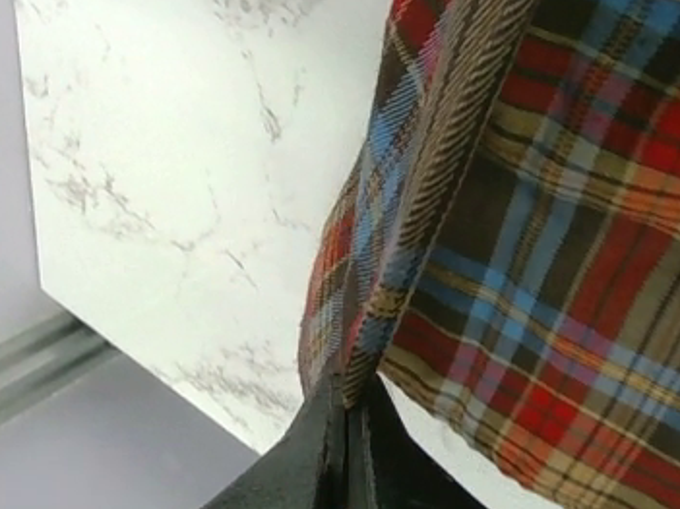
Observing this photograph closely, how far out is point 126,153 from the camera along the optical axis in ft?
1.15

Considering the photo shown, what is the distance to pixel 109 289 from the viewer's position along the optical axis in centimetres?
40.9

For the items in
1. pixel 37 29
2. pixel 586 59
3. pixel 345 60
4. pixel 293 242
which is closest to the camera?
pixel 586 59

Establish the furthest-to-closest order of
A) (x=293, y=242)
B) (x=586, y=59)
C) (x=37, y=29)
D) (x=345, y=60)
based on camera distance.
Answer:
(x=37, y=29)
(x=293, y=242)
(x=345, y=60)
(x=586, y=59)

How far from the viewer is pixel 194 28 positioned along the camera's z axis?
29.3cm

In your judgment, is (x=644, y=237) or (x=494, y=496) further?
(x=494, y=496)

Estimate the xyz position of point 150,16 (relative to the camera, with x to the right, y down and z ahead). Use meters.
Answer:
(-0.075, -0.094, 0.307)

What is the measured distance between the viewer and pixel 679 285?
0.702ft

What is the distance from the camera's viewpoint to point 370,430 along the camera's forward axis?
106 millimetres

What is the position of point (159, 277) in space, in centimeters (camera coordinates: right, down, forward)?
(-8.8, 1.2, 37.4)

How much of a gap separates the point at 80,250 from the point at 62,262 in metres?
0.02

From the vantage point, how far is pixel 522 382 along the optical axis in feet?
0.85

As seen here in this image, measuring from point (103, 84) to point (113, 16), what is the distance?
3.4cm

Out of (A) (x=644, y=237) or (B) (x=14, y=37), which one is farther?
(B) (x=14, y=37)

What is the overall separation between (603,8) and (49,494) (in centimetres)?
36.3

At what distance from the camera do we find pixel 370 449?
99mm

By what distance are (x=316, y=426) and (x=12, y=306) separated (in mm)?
388

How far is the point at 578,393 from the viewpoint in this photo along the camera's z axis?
24.6 cm

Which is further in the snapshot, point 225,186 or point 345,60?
point 225,186

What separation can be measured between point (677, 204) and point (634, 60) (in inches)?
1.61

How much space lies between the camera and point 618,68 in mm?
203

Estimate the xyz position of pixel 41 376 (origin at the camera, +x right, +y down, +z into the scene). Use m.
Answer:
(-0.180, 0.074, 0.458)

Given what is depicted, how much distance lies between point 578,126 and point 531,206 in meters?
0.03
